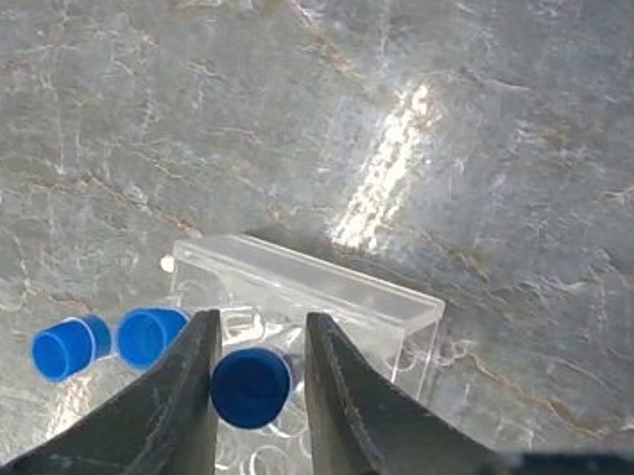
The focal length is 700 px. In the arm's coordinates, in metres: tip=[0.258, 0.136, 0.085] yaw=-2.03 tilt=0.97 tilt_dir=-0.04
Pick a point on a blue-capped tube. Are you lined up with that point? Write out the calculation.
Blue-capped tube: pixel (249, 386)
Spot straight below the gripper: (377, 298)
Error right in the image: about 0.004 m
Error up in the image: about -0.009 m
Image right, in the arm's axes = (cos(yaw), sin(yaw)) = (cos(-2.03), sin(-2.03)) = (-0.443, -0.896)
Image up, in the arm's axes = (-sin(yaw), cos(yaw)) = (0.896, -0.443)
Move = error right * image right + error up * image up = 0.004 * (-0.443, -0.896) + (-0.009) * (0.896, -0.443) = (-0.010, 0.000) m
Goal = tip + move = (0.258, 0.136) + (-0.010, 0.000) = (0.248, 0.136) m
Distance to move = sqrt((-0.010)^2 + 0.000^2) = 0.010 m
Lined up (within 0.02 m)? 0.010 < 0.02, so yes
